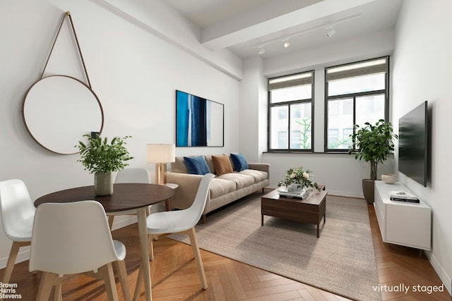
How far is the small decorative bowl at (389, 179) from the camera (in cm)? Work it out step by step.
Opposite edges: (381, 178), (396, 178)
Real span ~ 23.6 cm
Apparent span = 396 - 381 = 15 px
Focal length ~ 210 px
Depth = focal length * real span / apparent span = 210 * 23.6 / 15 = 330.4 cm
